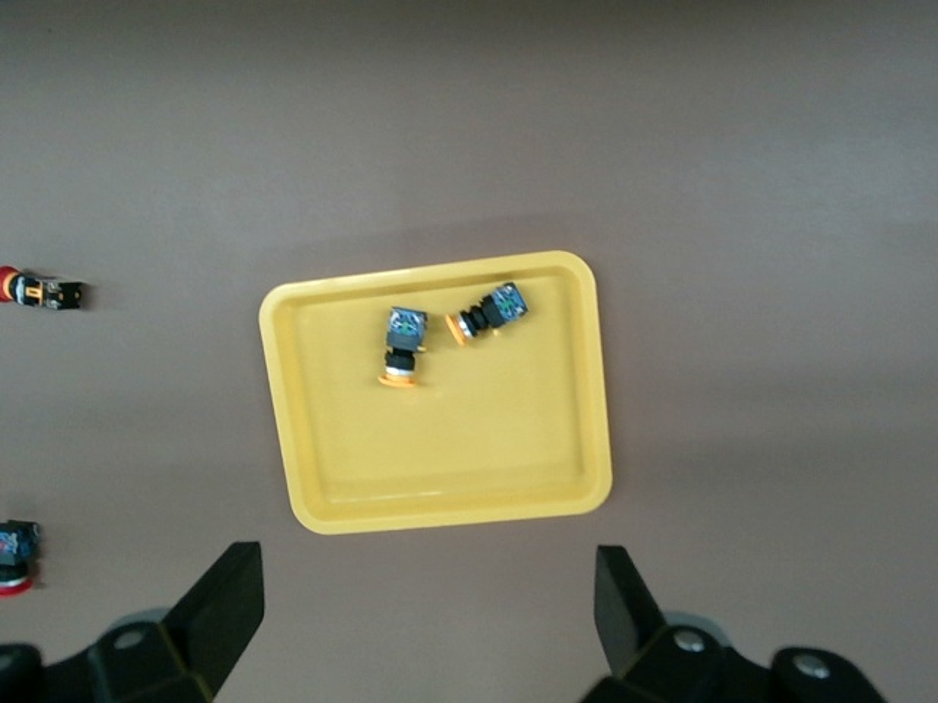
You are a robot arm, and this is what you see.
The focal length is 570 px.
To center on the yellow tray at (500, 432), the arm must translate right.
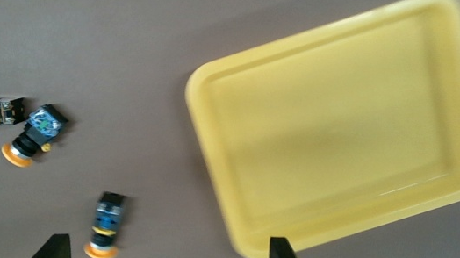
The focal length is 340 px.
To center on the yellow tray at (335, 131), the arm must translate right.
